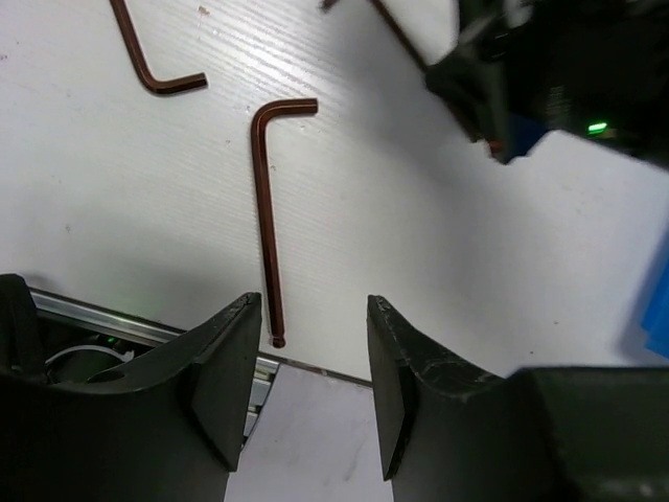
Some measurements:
Left or right: where is the brown hex key at (286,107) relative to the jaws? -> Left
Would the hand remain short of the brown hex key at (286,107) following a 33 cm forward move along its axis? (yes/no) -> No
